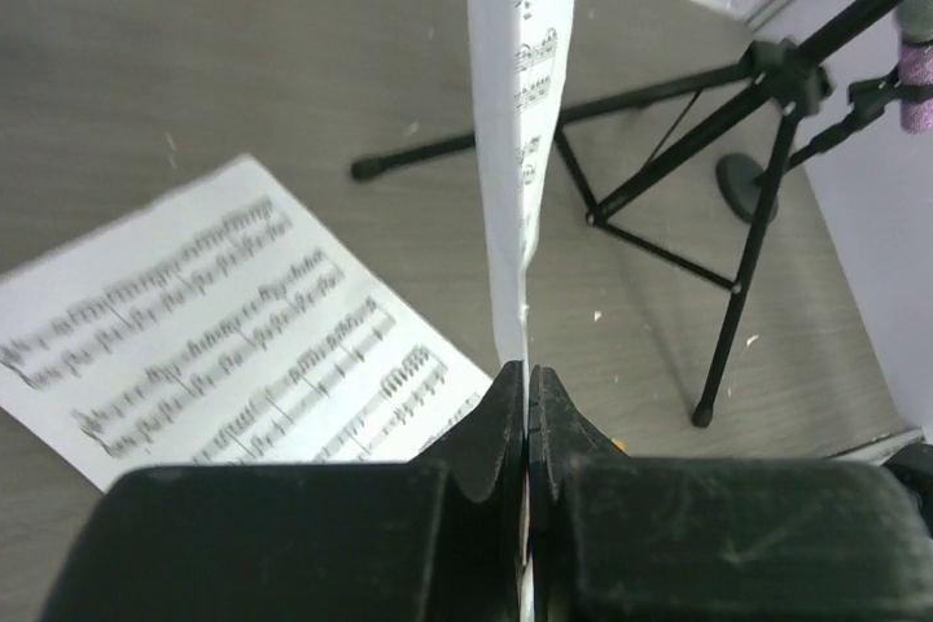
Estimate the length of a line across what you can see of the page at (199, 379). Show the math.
Actual size ≈ 20.7 cm
Endpoints: (100, 487), (333, 237)
Apparent size = √((333 − 100)² + (487 − 237)²) = 342 px
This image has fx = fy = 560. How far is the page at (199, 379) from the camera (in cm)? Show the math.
Depth = focal length × actual size / apparent size = 560 × 20.7 / 342 = 33.9 cm
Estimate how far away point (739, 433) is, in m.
0.59
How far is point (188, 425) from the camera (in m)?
0.33
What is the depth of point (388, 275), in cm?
43.1
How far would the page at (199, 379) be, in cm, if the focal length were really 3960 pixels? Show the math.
Depth = focal length × actual size / apparent size = 3960 × 20.7 / 342 = 239.7 cm
